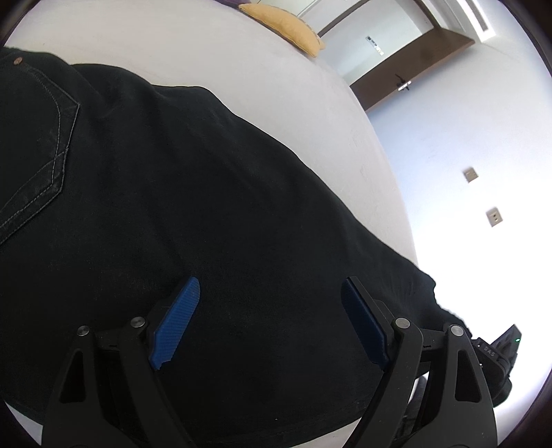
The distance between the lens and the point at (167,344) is 6.5 cm.
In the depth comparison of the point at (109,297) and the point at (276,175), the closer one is the point at (109,297).
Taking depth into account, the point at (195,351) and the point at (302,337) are 7.5 cm apart.
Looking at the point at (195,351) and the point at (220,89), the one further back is the point at (220,89).
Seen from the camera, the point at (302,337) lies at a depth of 13.4 cm.
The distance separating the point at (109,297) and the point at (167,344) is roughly 4.3 cm.
